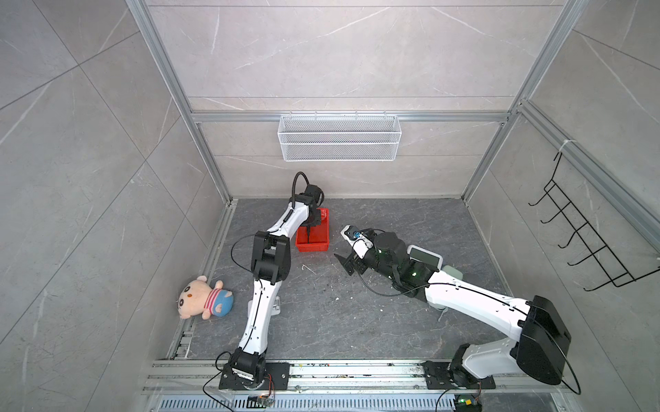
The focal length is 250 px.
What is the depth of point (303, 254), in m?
1.03
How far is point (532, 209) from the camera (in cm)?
87.4
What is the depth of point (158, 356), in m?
0.80
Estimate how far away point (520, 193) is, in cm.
93.8
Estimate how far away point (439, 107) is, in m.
0.93
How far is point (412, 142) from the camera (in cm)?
104.9
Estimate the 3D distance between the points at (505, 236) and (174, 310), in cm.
125.1
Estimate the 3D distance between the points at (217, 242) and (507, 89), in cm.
127.5
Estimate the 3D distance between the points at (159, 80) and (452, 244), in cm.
123.4
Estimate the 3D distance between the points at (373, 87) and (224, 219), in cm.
86.7
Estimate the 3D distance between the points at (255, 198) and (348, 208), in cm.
46.0
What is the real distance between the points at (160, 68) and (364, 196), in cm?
91.4
